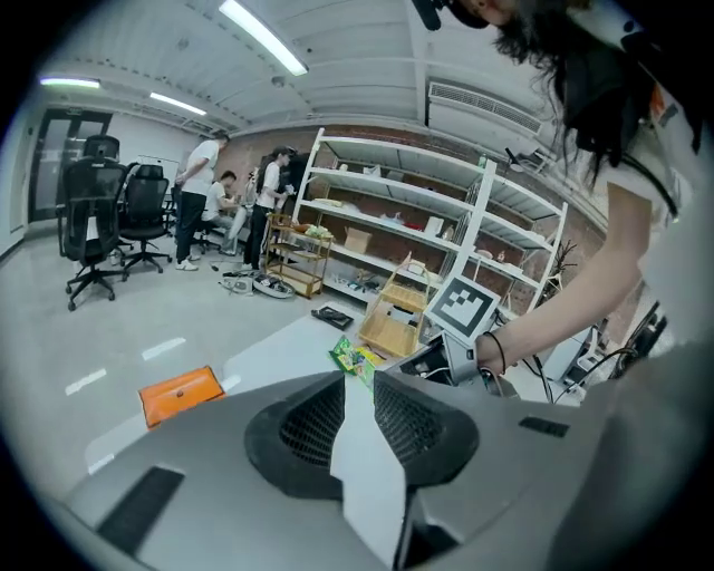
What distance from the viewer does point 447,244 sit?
1.510 meters

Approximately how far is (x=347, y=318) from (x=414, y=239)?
5.939ft

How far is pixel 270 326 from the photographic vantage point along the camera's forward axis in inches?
46.95

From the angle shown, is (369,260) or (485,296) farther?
(369,260)

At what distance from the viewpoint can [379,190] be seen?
1.941m

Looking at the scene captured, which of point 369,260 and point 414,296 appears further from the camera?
point 369,260

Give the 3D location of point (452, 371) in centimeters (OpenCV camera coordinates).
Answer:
(10.0, 9.0, 15.6)

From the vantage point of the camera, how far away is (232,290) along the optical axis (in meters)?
1.389

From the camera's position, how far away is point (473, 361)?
0.147 metres

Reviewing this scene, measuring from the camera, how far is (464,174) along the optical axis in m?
1.463

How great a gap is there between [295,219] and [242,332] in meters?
1.522

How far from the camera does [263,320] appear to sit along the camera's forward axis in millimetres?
1222

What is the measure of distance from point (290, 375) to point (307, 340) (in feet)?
0.522

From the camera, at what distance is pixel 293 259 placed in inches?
96.94

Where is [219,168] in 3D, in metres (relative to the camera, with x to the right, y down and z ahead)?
(-3.624, -3.107, 3.101)

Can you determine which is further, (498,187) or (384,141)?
(384,141)

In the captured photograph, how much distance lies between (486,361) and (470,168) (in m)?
1.946
